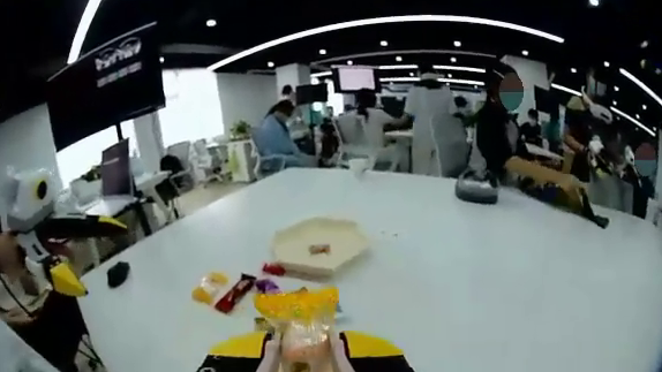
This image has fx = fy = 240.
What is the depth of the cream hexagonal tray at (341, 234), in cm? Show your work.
True size ≈ 20.7 cm
Opposite edges: (272, 247), (367, 247)
Size in the image = 367 - 272 = 95 px
Depth = focal length * true size / size in the image = 240 * 20.7 / 95 = 52.3 cm
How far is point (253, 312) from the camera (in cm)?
38.0
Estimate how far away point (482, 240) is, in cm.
47.9
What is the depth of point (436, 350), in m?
0.26
